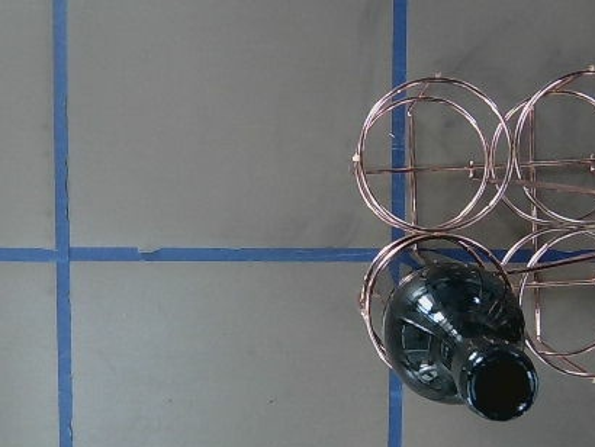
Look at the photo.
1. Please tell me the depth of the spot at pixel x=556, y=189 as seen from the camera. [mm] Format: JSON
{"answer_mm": 468}
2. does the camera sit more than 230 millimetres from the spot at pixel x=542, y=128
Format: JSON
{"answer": true}
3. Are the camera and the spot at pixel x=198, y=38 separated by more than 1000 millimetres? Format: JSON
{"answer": false}
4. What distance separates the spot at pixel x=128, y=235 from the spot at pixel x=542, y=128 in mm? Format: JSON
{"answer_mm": 310}
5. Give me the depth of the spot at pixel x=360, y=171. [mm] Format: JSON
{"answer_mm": 473}
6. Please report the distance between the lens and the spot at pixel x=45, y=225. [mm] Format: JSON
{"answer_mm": 505}
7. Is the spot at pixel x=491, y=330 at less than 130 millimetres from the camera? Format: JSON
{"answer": false}
